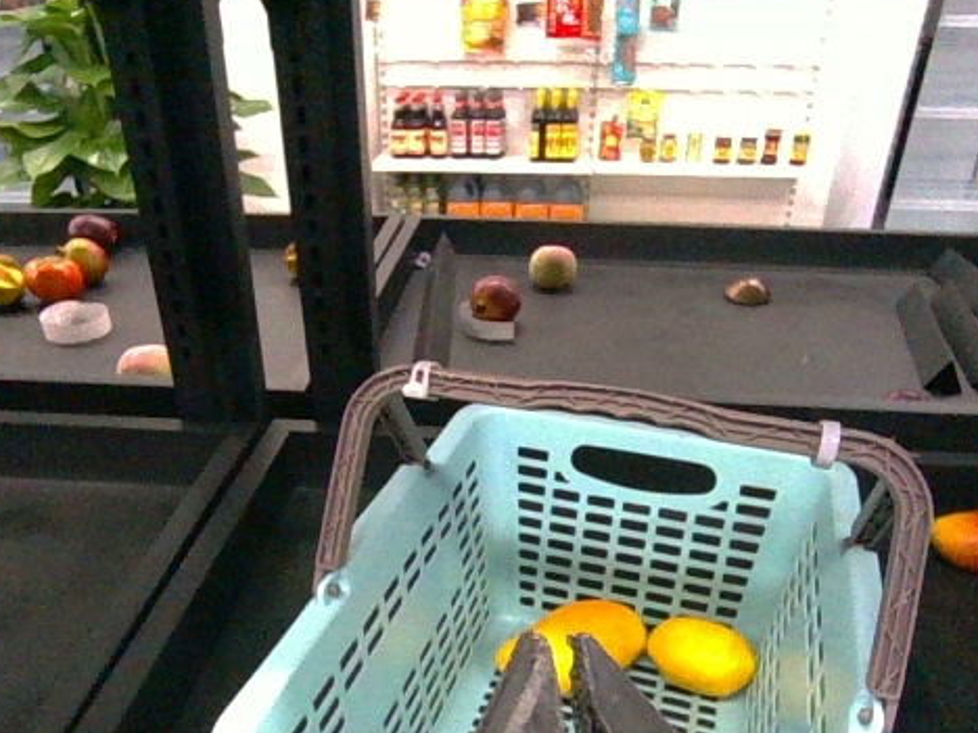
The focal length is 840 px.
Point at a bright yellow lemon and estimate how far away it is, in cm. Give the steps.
Pixel: (705, 654)
Edges: (647, 638), (754, 674)
Apparent size = √((754 − 647)² + (674 − 638)²) = 113 px
Actual size ≈ 8.2 cm
Distance from the camera = focal length × actual size / apparent size = 840 × 8.2 / 113 = 61.0 cm
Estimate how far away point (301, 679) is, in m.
0.417
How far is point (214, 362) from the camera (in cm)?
87.5
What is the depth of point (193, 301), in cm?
83.3
